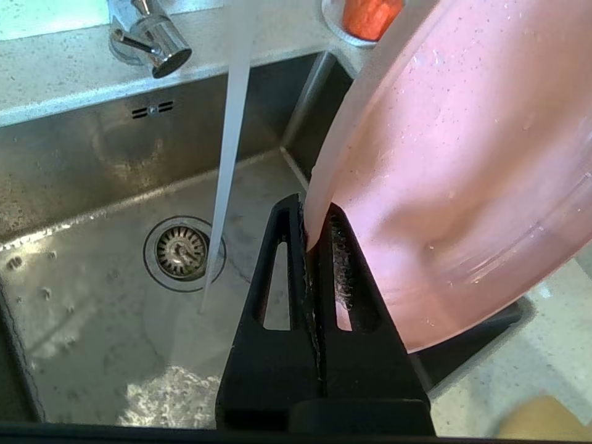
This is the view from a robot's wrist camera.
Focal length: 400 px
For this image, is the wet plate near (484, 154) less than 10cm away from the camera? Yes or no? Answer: No.
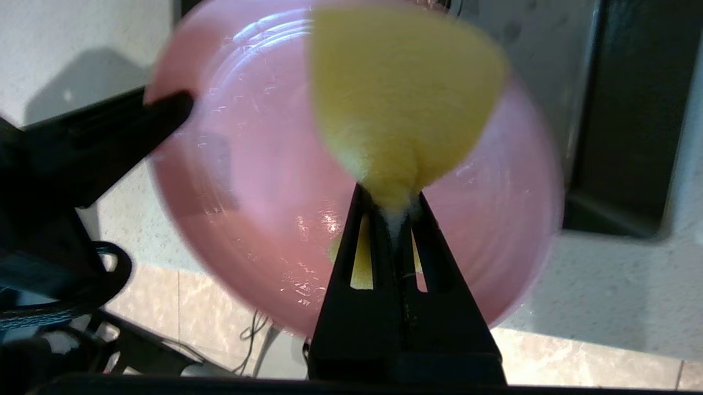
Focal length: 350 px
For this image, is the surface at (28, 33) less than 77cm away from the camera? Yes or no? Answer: Yes.
